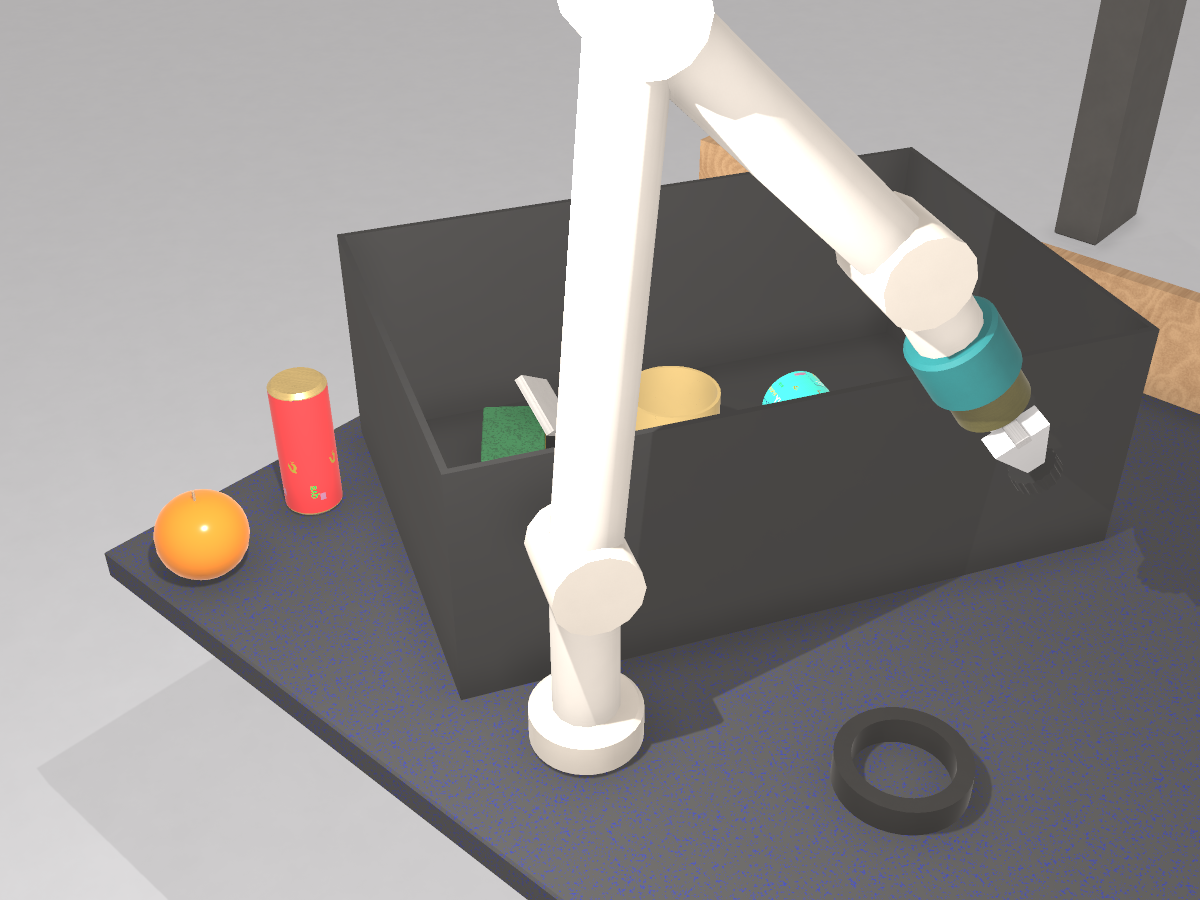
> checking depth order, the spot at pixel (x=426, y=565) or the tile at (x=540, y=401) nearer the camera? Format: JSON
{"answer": "spot at pixel (x=426, y=565)"}
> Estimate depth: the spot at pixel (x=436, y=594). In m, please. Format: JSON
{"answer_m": 1.11}
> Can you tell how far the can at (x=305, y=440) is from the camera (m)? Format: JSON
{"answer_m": 1.24}
